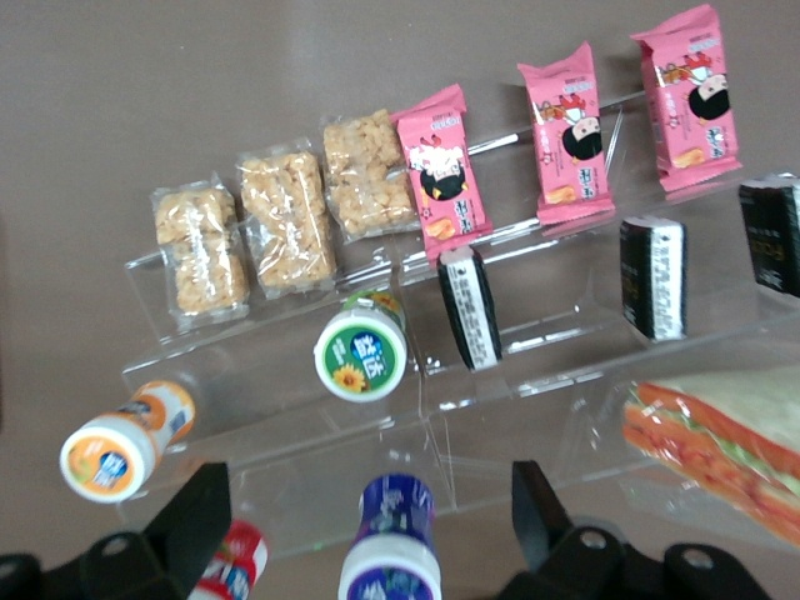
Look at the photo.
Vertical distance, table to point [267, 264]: 0.044m
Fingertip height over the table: 0.304m
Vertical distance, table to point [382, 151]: 0.035m
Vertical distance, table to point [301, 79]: 0.000m
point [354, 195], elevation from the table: 0.048m
